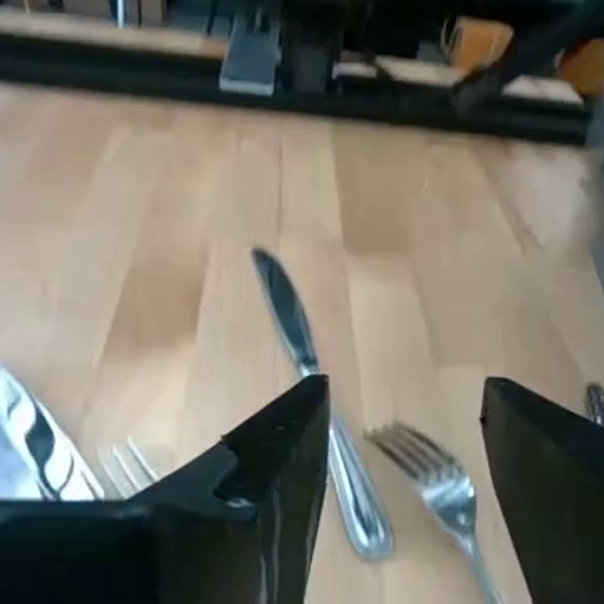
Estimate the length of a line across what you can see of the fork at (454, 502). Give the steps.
Physical span ≈ 2.2 cm
Edges: (435, 517), (474, 488)
Span in pixels = √((474 − 435)² + (517 − 488)²) = 49 px
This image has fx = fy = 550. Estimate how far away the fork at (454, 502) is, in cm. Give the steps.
Distance = focal length × physical span / span in pixels = 550 × 2.2 / 49 = 24.7 cm
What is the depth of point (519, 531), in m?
0.084
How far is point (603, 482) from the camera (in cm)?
6.2
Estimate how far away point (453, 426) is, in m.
0.292
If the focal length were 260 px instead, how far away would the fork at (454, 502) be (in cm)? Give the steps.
Distance = focal length × physical span / span in pixels = 260 × 2.2 / 49 = 11.7 cm
